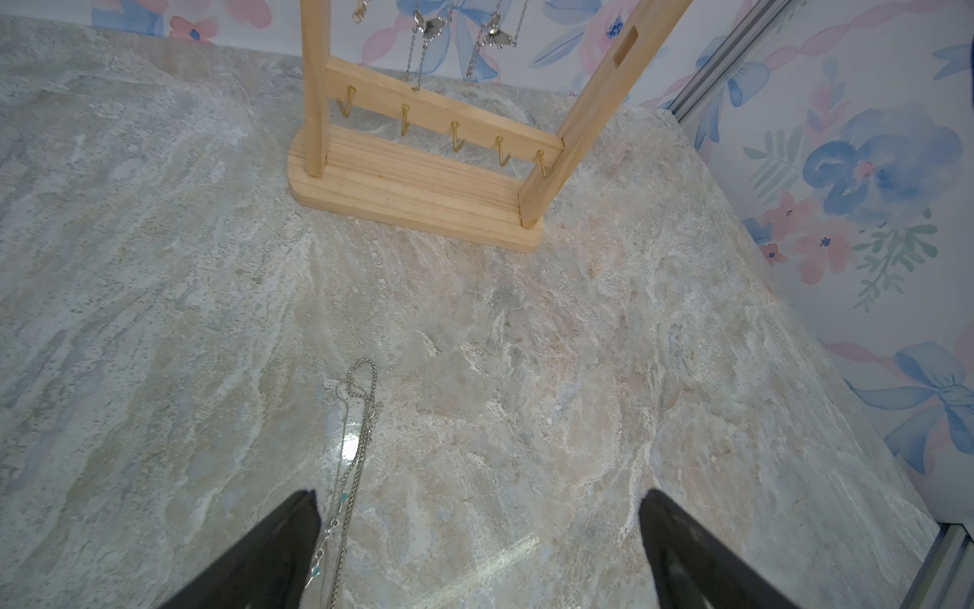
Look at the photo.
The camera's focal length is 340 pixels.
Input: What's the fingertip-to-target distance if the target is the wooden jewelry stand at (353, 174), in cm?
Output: About 29.8 centimetres
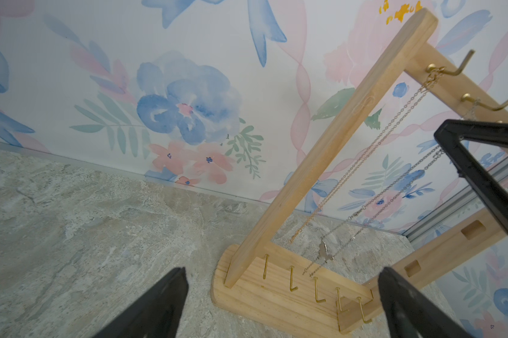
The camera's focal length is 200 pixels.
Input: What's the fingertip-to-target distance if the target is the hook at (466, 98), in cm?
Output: About 18.7 centimetres
